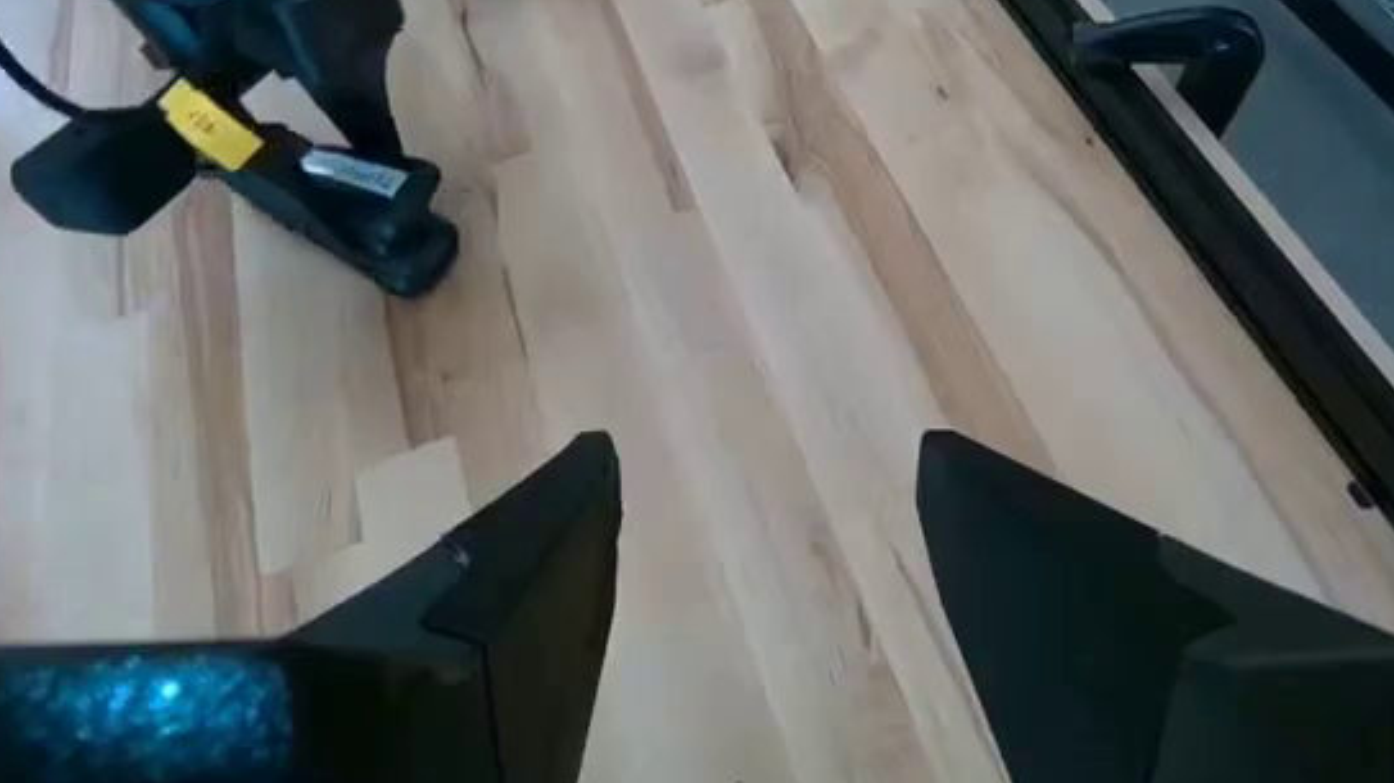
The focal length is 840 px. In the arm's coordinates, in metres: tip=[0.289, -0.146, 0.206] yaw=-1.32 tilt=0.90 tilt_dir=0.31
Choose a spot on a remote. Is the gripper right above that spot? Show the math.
Remote: at (370, 224)
Going straight down, the gripper lands at: (778, 689)
Gap right in the picture ≈ -0.165 m
Gap up in the picture ≈ 0.182 m
Picture right, in the arm's axes = (cos(yaw), sin(yaw)) = (cos(-1.32), sin(-1.32)) = (0.248, -0.969)
Picture up, in the arm's axes = (-sin(yaw), cos(yaw)) = (0.969, 0.248)
Move = gap right × picture right + gap up × picture up = -0.165 × (0.248, -0.969) + 0.182 × (0.969, 0.248) = (0.135, 0.205) m
Target = tip + move = (0.289, -0.146) + (0.135, 0.205) = (0.424, 0.059) m
Length of the move = √(0.135² + 0.205²) = 0.245 m
Lined up (within 0.02 m)? 0.245 ≥ 0.02, so no
